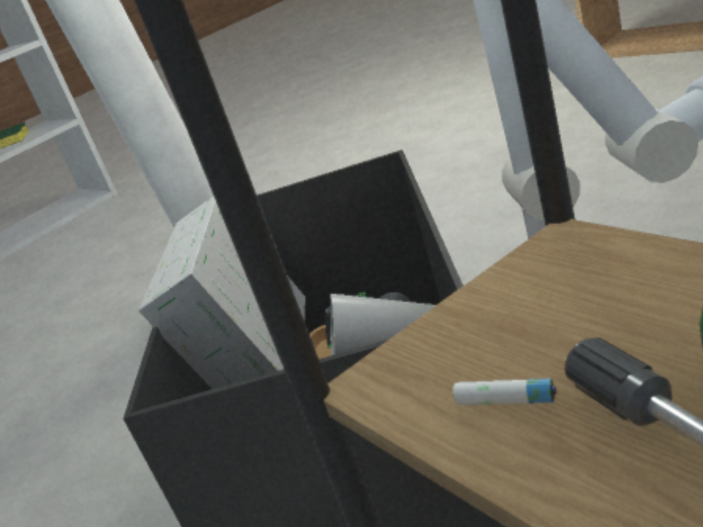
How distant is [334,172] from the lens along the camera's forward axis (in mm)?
854

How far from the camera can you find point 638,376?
12.08 inches

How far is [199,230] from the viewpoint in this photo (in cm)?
72.3

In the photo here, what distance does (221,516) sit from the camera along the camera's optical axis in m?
0.575

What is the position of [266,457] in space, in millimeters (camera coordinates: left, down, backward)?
(63, 144, -553)

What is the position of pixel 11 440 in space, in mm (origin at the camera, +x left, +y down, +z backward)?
(453, 236, -973)

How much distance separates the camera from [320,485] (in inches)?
22.36

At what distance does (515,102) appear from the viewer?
0.824 m

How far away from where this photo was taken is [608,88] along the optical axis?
2.607 feet

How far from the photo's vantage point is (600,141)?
1268mm

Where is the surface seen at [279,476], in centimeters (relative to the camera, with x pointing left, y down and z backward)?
(5.5, 16.0, -56.1)

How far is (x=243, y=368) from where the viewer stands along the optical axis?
0.663 metres
